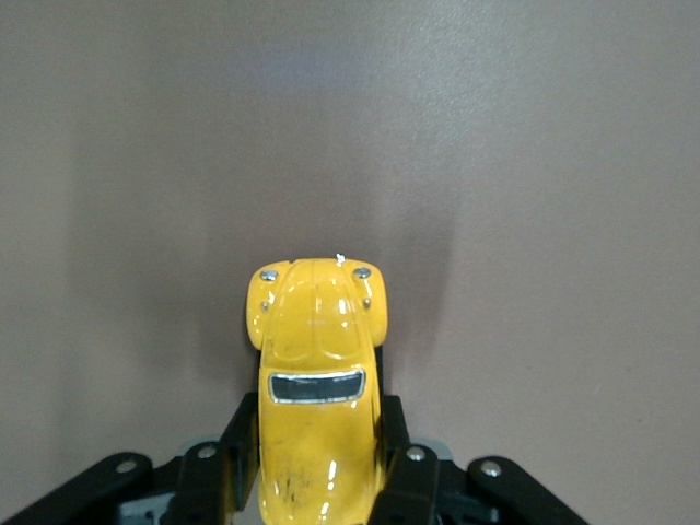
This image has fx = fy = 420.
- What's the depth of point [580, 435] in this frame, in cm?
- Looks like 16.6 centimeters.
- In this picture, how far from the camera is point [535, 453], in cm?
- Around 16.6 centimeters.
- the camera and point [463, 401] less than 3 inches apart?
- No.
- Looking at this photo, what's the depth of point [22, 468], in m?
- Estimated at 0.153 meters.
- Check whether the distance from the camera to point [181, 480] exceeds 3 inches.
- Yes.
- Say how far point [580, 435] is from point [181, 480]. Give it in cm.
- The distance is about 14.8 centimeters.
